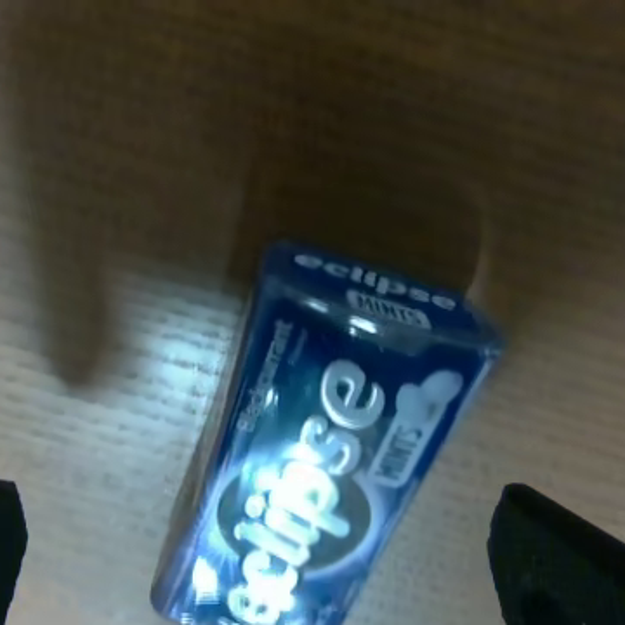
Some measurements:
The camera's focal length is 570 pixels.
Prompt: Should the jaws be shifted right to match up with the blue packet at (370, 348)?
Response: yes

